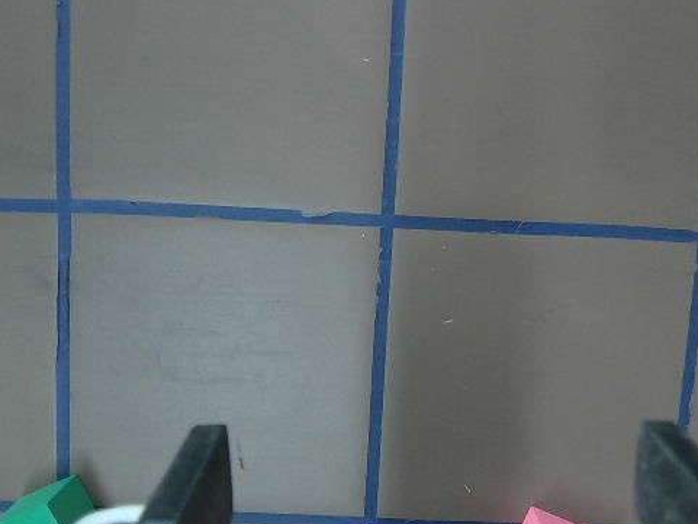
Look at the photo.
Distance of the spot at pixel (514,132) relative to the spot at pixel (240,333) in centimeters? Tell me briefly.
Around 25.2 cm.
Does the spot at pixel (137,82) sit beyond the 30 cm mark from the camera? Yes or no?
yes
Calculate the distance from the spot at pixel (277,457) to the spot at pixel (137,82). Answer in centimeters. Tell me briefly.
Around 29.8 cm.
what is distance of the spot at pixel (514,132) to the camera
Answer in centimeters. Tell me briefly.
The depth is 49.3 cm.
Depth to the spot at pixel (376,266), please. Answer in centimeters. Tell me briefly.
It's about 50.6 cm away.
